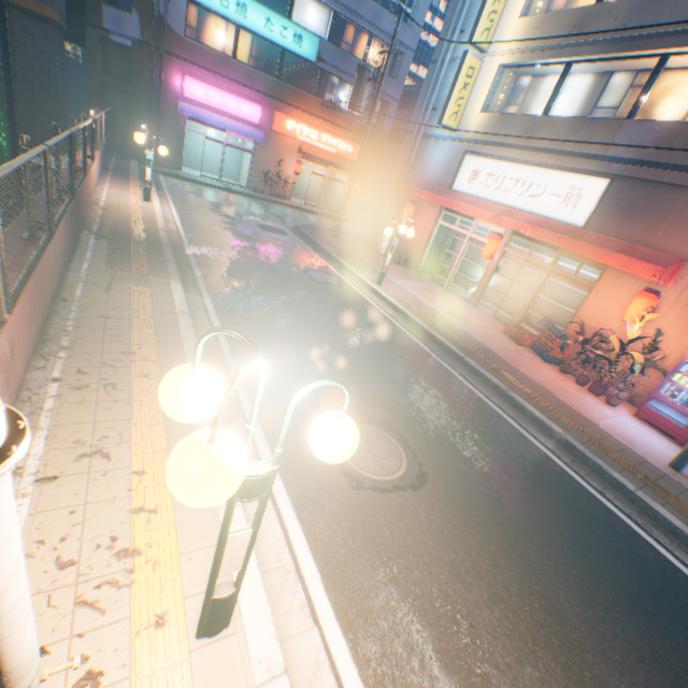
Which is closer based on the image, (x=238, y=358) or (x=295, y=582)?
(x=295, y=582)

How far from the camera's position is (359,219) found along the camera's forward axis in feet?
95.6

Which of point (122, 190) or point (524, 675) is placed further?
point (122, 190)

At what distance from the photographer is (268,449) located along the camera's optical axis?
4414mm

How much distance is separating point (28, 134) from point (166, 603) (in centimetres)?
2056

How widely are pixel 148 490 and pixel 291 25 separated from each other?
1043 inches

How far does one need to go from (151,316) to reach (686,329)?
1216cm

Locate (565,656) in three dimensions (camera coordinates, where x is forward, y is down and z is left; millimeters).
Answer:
(3307, 3002, -2134)

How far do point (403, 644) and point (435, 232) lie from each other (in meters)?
15.6

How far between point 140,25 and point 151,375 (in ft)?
75.2

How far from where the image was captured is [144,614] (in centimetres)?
246

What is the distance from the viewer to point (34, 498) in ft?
9.51

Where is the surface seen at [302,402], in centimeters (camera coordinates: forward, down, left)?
(548, 93, 66)

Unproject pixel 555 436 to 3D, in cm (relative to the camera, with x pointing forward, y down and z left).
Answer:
(682, 184, -419)

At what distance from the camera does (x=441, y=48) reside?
15172 millimetres

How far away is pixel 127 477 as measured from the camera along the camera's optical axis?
3299 mm

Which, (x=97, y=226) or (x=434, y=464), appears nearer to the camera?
(x=434, y=464)

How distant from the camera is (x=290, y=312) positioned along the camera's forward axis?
332 inches

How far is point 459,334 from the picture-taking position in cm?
1027

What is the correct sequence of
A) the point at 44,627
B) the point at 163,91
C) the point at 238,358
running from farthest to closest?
the point at 163,91
the point at 238,358
the point at 44,627

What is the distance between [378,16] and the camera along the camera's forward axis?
22141 millimetres

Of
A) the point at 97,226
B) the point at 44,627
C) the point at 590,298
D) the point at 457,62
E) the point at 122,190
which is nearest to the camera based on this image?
the point at 44,627

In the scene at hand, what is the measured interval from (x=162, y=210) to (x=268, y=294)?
7.42 m
